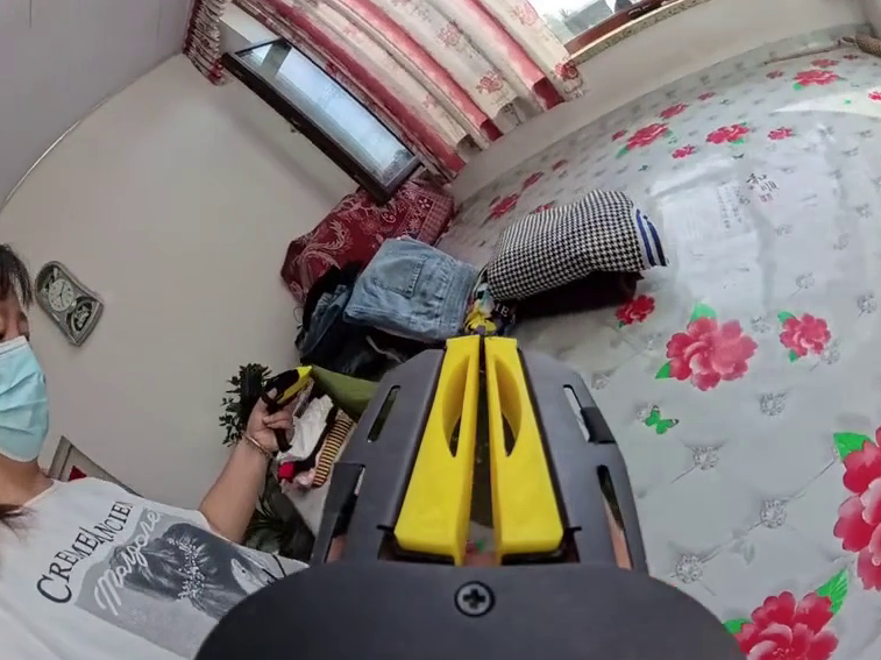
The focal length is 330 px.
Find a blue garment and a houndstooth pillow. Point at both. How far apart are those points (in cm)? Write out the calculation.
Blue garment: at (416, 290), depth ≈ 97.7 cm
Houndstooth pillow: at (555, 248), depth ≈ 68.6 cm
Gap in the image plane ≈ 35.1 cm
Depth gap = 97.7 − 68.6 = 29.1 cm
Distance = √(gap in the image plane² + depth gap²) = √(35.1² + 29.1²) = 45.6 cm
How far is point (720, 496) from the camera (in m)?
0.33
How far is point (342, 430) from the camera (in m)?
1.22
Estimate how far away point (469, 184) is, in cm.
198.8
